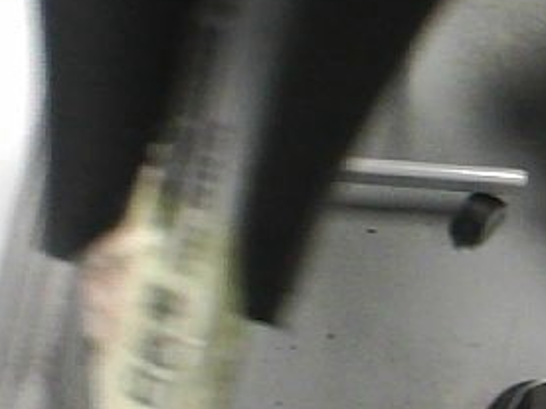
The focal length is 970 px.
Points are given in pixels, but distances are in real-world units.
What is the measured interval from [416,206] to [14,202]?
978 mm

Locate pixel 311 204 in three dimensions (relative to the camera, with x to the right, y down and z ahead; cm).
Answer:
(0.4, 0.0, 10.4)

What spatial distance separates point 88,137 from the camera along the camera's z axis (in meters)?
0.105

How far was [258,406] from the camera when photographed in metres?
1.081

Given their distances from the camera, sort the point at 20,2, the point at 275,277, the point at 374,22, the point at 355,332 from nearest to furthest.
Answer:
the point at 374,22 → the point at 275,277 → the point at 20,2 → the point at 355,332

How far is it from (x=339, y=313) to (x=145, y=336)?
39.78 inches

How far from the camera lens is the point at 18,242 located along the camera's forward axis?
0.238 meters

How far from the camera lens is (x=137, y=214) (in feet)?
0.398

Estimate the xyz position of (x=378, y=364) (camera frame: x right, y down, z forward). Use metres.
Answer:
(0.120, 0.182, 1.097)

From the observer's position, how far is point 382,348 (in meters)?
1.106

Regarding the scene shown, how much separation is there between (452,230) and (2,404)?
99.2 centimetres

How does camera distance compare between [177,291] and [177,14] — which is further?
[177,291]

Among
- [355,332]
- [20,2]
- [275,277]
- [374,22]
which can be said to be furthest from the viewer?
[355,332]

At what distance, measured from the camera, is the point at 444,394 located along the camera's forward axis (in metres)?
1.076

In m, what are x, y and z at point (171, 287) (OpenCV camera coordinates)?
(-0.013, 0.011, 0.125)

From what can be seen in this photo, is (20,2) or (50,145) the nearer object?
(50,145)

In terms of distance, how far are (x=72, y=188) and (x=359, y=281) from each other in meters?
1.050

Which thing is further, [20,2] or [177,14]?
[20,2]

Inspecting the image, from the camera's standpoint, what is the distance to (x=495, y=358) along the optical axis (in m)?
1.094

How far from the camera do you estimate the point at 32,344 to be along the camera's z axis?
0.752 feet

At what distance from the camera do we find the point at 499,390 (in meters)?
1.076

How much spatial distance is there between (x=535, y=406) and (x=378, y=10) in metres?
0.905

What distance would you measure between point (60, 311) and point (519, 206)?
1.012 m
